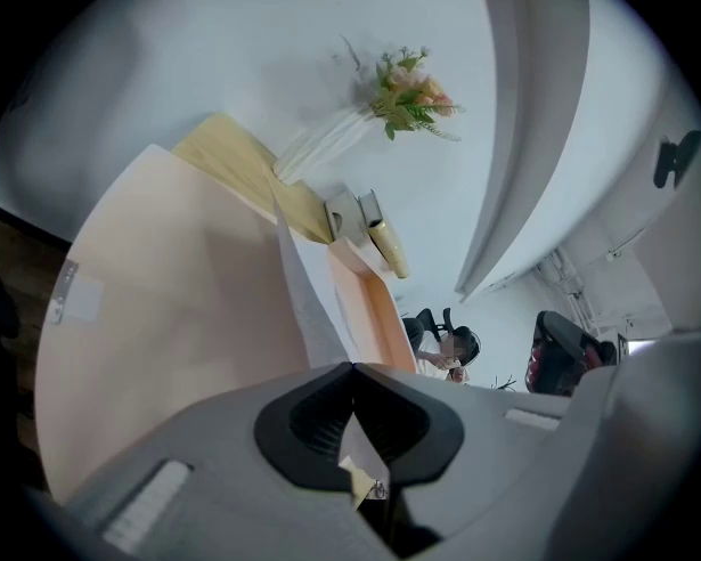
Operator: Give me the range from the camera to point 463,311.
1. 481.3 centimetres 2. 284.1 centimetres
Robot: 2
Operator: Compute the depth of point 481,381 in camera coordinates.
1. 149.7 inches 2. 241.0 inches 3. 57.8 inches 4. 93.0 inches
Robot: 4
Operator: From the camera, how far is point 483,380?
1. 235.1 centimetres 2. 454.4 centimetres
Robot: 1
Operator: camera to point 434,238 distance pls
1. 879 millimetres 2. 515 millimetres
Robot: 1
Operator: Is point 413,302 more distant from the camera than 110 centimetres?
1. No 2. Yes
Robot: 2
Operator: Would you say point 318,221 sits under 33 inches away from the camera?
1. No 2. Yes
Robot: 2
